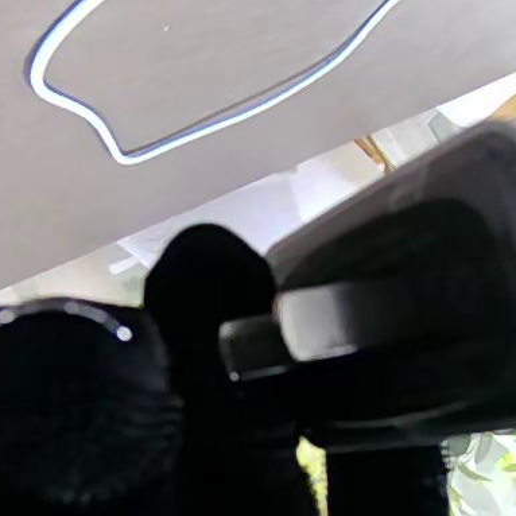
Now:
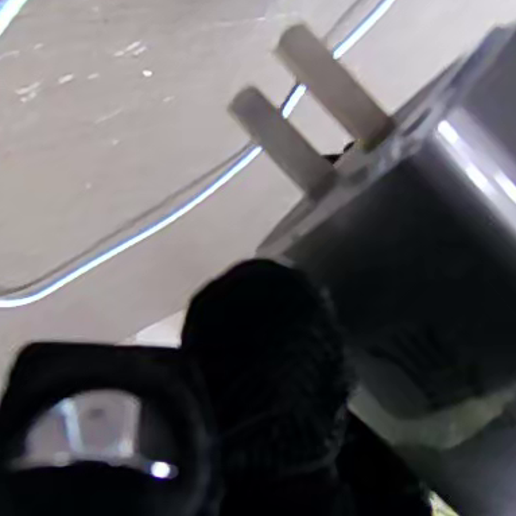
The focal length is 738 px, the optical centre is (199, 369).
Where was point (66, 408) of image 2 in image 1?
moved
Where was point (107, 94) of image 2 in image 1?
out of view
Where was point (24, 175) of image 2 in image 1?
out of view
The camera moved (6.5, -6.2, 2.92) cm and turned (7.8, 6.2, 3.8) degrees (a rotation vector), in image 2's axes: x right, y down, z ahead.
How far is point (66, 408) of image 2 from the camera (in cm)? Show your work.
In image 1: it moved, so can't triangulate
Depth by eye: about 6.1 cm
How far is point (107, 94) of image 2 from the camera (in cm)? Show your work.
In image 1: out of view, so can't triangulate
Depth by eye: about 22.0 cm
